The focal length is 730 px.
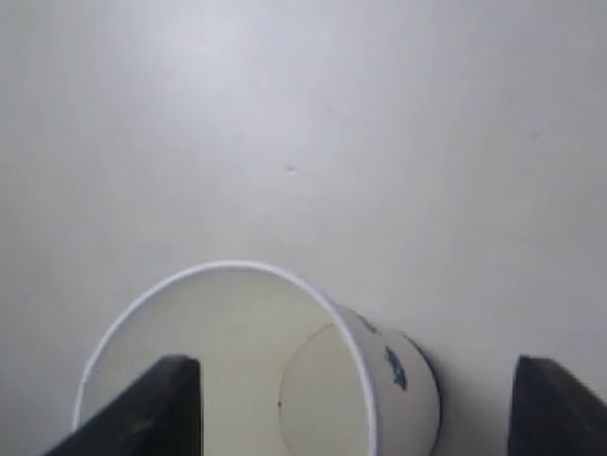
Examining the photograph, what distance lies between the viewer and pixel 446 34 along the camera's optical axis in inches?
9.37

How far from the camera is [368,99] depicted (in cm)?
24.7

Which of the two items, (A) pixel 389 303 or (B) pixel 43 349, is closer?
(A) pixel 389 303

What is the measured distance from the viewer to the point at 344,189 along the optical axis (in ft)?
0.81

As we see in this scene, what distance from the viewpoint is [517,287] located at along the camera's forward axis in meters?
0.21

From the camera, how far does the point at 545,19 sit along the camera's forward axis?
0.22 metres

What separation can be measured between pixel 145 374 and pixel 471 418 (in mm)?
131

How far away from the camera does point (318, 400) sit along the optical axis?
0.23 metres

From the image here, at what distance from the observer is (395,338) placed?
0.20 metres

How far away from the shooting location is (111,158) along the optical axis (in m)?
0.29

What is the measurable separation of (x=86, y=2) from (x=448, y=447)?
0.23 metres

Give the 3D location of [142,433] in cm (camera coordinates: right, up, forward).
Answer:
(-2.0, -2.5, 9.3)

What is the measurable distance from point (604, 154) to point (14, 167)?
0.769ft

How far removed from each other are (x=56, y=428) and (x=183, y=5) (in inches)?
6.63

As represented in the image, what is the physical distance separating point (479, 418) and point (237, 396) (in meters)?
0.07

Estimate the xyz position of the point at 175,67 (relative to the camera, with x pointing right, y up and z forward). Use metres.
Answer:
(-0.049, 0.062, 0.287)

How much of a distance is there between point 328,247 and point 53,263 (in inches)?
4.67

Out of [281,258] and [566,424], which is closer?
[566,424]

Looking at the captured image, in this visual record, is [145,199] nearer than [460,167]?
No

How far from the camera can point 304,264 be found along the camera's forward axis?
0.812 ft

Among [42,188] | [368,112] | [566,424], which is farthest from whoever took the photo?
[42,188]

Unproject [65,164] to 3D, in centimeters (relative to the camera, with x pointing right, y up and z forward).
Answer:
(-9.5, 2.6, 30.3)

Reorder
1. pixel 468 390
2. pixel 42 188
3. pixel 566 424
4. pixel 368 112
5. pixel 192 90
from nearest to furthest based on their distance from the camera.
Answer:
pixel 566 424, pixel 468 390, pixel 368 112, pixel 192 90, pixel 42 188
